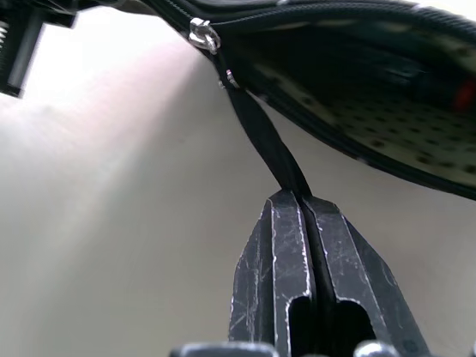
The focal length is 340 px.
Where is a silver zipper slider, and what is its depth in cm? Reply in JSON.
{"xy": [202, 37], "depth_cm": 10.6}
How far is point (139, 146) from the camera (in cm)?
17.8
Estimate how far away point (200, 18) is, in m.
0.107
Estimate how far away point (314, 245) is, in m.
0.070
